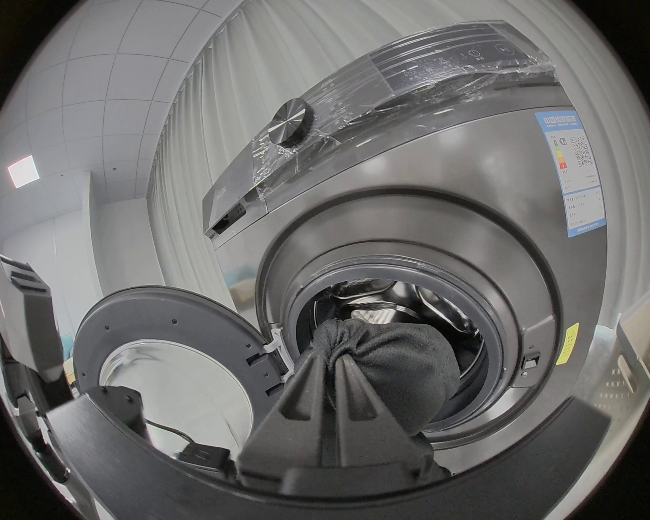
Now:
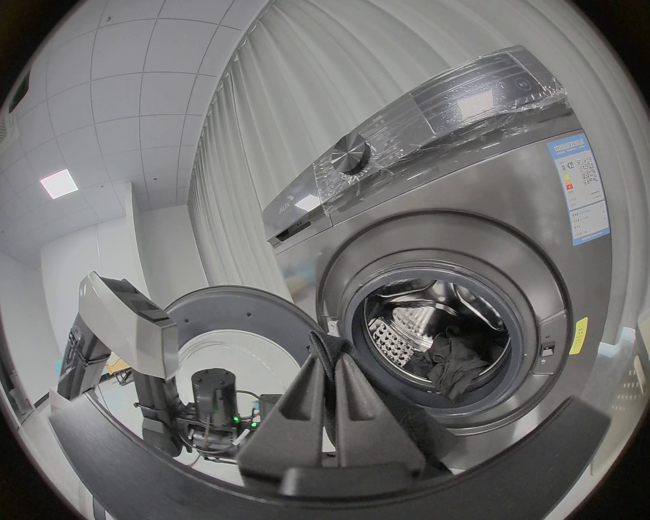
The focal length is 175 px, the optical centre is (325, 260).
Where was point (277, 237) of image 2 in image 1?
[214, 228]
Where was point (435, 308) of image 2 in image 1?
[396, 310]
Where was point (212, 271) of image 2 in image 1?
[169, 273]
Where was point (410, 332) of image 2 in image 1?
hidden
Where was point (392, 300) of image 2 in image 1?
[351, 302]
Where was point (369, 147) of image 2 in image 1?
[312, 112]
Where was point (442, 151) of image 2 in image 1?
[402, 114]
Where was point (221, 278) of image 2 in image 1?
[179, 283]
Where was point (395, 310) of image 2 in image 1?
[354, 312]
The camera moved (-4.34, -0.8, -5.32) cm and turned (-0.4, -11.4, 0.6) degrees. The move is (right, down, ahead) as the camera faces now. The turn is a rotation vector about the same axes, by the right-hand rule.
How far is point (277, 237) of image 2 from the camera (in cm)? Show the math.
In image 1: (214, 228)
Lens distortion: too large to triangulate
Depth: about 40.7 cm
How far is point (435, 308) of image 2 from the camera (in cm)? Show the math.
In image 1: (396, 310)
Lens distortion: too large to triangulate
Depth: about 48.8 cm
